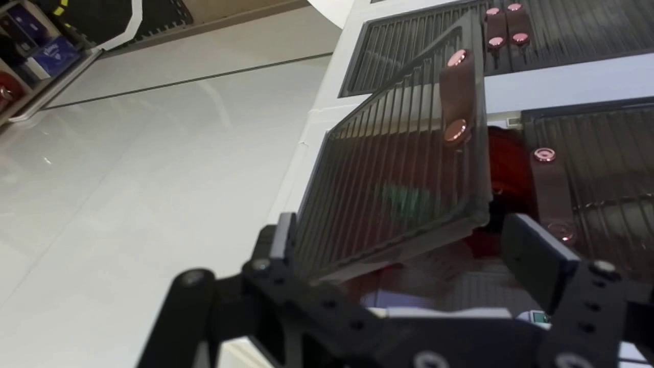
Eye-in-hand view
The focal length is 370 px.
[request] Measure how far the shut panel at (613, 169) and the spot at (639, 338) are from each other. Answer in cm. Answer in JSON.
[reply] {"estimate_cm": 23.0}
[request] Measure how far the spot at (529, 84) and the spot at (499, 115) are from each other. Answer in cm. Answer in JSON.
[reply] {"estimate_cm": 4.6}
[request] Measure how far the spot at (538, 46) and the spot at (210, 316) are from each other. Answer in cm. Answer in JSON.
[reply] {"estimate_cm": 44.0}
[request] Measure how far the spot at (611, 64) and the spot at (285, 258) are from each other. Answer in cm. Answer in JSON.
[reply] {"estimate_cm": 38.5}
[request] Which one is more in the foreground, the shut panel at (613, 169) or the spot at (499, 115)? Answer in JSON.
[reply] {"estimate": "shut panel at (613, 169)"}
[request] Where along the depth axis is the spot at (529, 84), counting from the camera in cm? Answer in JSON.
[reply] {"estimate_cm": 37.2}
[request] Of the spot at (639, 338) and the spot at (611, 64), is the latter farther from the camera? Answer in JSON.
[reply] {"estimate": true}
